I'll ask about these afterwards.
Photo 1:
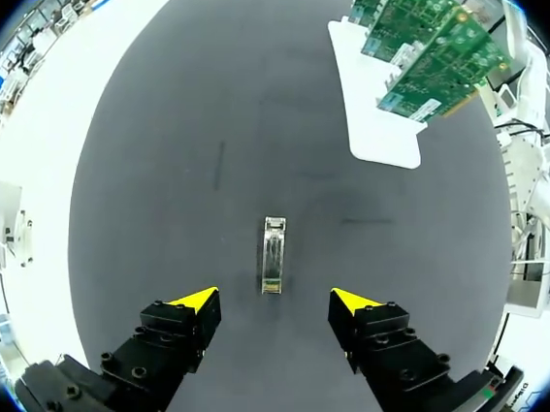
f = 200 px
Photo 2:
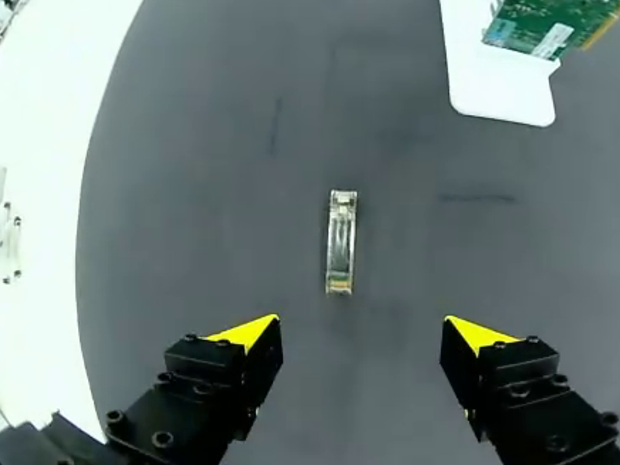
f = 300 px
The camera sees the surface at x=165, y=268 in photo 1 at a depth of 14.3 centimetres.
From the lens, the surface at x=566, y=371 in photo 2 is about 13.7 centimetres away.
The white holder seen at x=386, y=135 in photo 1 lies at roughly 16.8 centimetres from the camera.
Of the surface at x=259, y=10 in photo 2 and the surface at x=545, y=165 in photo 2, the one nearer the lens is the surface at x=545, y=165 in photo 2.
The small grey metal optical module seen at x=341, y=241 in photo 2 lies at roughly 16.6 centimetres from the camera.
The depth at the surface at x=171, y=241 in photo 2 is 18.8 centimetres.
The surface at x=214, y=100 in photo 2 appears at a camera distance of 18.9 centimetres.
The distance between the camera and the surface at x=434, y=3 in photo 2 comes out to 16.7 centimetres.
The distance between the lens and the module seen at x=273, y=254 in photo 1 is 14.8 centimetres.
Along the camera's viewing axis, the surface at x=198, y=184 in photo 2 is 18.7 centimetres out.
